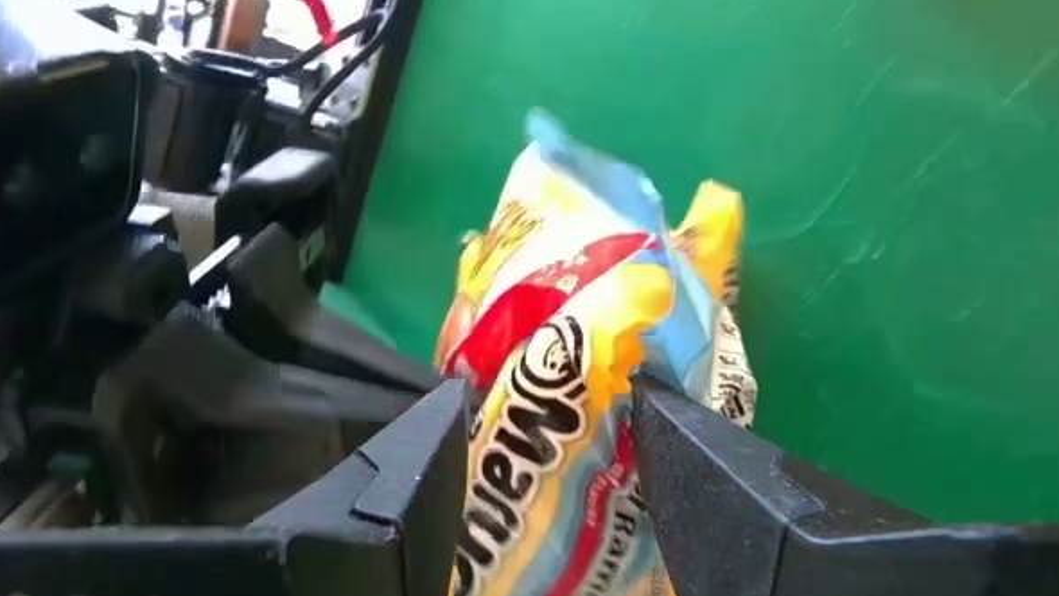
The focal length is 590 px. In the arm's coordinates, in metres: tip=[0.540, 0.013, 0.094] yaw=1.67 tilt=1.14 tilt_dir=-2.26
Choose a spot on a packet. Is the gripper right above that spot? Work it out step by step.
Packet: pixel (586, 306)
Where the gripper would land: (590, 418)
Offset right in the image ≈ 0.001 m
Offset up in the image ≈ 0.022 m
Image right, in the arm's axes = (cos(yaw), sin(yaw)) = (cos(1.67), sin(1.67)) = (-0.099, 0.995)
Image up, in the arm's axes = (-sin(yaw), cos(yaw)) = (-0.995, -0.099)
Move = offset right * image right + offset up * image up = 0.001 * (-0.099, 0.995) + 0.022 * (-0.995, -0.099) = (-0.022, -0.001) m
Target = tip + move = (0.540, 0.013) + (-0.022, -0.001) = (0.518, 0.012) m
Length of the move = sqrt((-0.022)^2 + (-0.001)^2) = 0.022 m
Lined up (within 0.02 m)? 0.022 >= 0.02, so no
